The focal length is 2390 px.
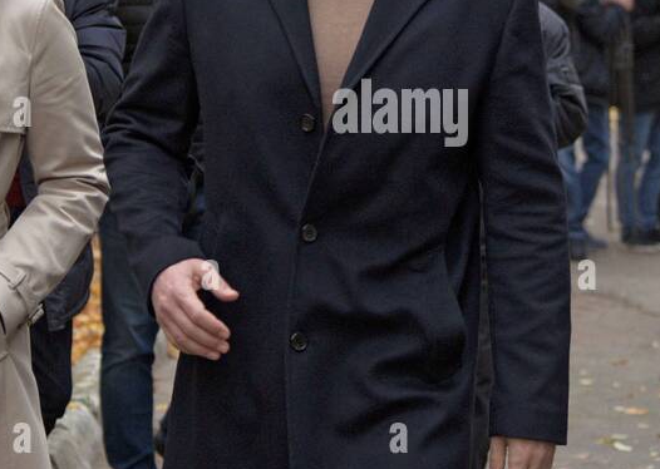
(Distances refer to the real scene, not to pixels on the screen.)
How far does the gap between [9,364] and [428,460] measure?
1053mm

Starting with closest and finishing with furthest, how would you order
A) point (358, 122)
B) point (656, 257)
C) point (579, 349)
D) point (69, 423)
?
point (358, 122) → point (69, 423) → point (579, 349) → point (656, 257)

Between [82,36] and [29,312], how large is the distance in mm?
1793

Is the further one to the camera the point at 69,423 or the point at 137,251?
the point at 69,423

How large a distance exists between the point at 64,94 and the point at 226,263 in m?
0.83

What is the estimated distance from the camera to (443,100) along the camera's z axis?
423 centimetres

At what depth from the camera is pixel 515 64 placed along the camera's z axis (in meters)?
4.29

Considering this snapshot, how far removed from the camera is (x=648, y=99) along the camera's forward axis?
15864 millimetres

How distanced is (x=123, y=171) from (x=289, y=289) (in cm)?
42

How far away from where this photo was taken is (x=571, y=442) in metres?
10.1

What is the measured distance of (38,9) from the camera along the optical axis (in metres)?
4.90

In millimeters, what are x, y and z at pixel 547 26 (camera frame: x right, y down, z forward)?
(753, -718, 8239)

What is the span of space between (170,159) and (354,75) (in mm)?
436

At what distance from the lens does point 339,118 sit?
4.16 meters

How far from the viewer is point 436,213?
4.22 m

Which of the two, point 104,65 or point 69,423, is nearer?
point 104,65

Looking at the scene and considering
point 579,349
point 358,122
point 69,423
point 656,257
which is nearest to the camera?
point 358,122

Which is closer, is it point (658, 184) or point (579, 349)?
point (579, 349)

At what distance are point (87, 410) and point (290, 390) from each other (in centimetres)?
539

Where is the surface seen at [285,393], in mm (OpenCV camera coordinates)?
(-77, 277, 4185)

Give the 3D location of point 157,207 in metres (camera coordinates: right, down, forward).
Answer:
(-0.31, -0.05, 4.32)

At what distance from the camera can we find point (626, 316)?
533 inches

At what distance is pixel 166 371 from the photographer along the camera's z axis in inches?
454
